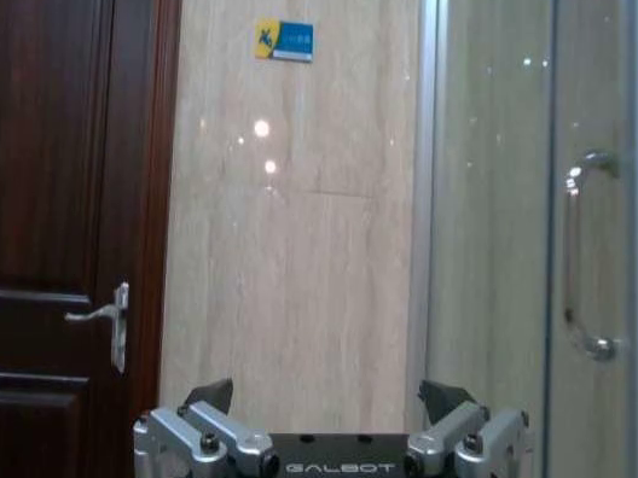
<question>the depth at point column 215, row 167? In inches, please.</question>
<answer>Roughly 32.4 in.</answer>
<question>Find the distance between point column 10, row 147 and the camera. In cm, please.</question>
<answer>Maybe 88.4 cm.</answer>
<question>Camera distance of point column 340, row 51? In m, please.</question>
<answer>It's roughly 0.865 m from the lens.</answer>
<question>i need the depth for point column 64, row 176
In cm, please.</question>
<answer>The camera is 88.9 cm from point column 64, row 176.</answer>
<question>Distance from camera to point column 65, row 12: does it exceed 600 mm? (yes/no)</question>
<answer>yes</answer>
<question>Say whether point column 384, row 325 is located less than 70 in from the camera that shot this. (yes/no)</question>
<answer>yes</answer>
